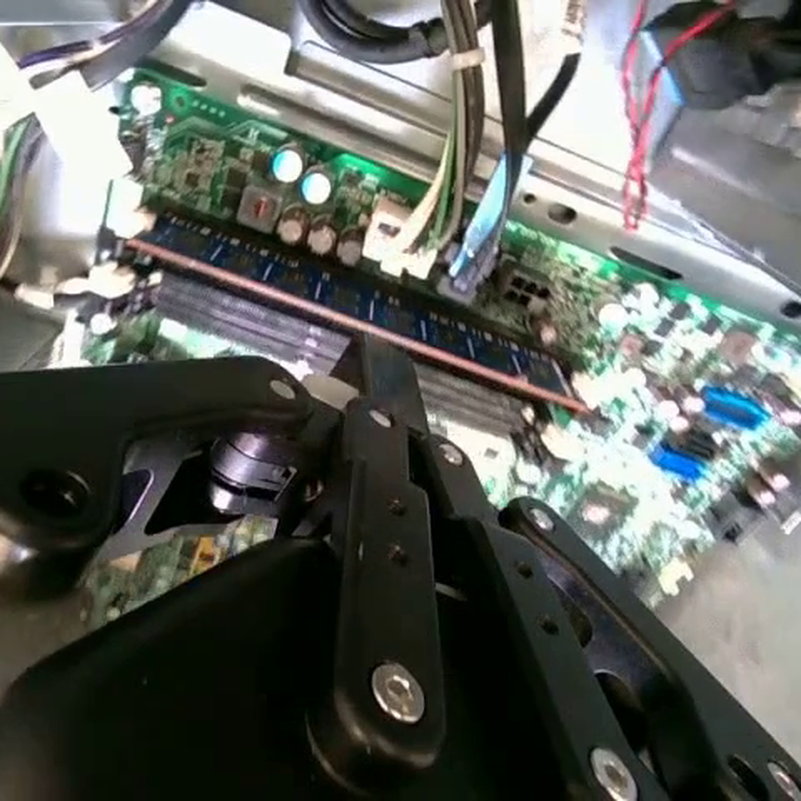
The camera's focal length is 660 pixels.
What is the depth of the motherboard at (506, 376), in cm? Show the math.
Physical span: about 24.2 cm
Edges: (107, 211), (796, 496)
Apparent span = sqrt((796 - 107)^2 + (496 - 211)^2) = 746 px
Depth = focal length * physical span / apparent span = 660 * 24.2 / 746 = 21.4 cm
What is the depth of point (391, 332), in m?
0.181
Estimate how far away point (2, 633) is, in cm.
6.3
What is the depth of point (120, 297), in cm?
19.8
